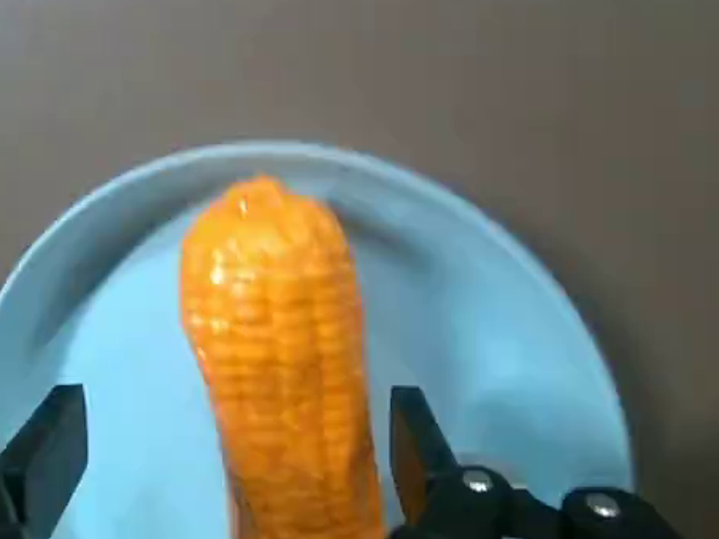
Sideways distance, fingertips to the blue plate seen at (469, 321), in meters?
right 0.062 m
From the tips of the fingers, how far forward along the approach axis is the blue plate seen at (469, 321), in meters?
0.015 m
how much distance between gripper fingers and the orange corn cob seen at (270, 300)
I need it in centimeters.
3.8 cm
